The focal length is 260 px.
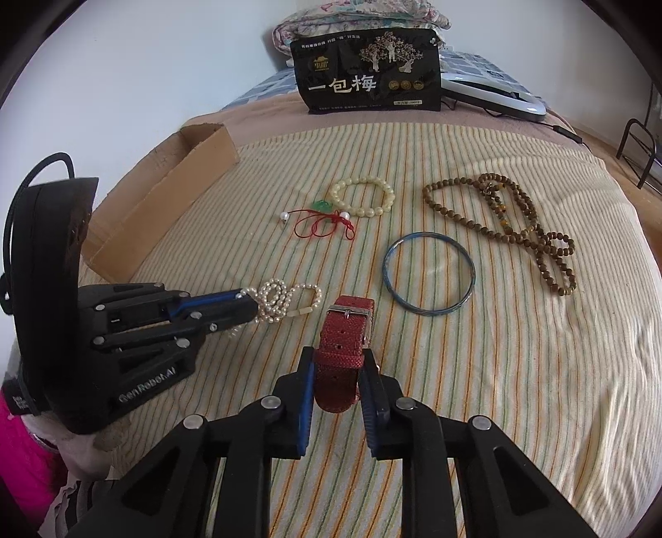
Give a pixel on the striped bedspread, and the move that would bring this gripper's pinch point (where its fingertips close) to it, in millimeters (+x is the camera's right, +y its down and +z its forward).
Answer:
[517, 393], offset (116, 30, -11)

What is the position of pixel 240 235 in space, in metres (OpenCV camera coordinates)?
(-0.090, -0.051, 0.233)

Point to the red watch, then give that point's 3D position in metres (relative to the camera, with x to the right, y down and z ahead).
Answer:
(346, 335), at (0.006, 0.021, 0.107)

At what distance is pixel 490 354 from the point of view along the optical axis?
0.446 ft

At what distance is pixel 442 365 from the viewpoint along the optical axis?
0.14 metres

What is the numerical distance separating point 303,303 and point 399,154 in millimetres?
202

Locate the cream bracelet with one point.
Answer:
(364, 197)

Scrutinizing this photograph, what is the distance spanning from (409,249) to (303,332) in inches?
3.97

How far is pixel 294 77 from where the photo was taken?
0.68 meters

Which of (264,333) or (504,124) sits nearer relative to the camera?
(264,333)

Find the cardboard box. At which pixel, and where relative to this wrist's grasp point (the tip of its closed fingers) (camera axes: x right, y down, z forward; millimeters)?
[166,199], offset (-203, -144, 119)

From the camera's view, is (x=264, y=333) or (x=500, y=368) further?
(x=264, y=333)

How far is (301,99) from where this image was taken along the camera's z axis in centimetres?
44.0

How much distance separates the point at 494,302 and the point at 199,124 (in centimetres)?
44.9

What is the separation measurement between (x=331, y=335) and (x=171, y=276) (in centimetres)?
21.3

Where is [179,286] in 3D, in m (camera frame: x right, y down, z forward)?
(-0.152, -0.001, 0.221)

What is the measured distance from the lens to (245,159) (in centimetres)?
32.3

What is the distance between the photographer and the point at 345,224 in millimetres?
209

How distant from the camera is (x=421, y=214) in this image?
0.662 ft

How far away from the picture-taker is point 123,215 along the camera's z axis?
0.32 m
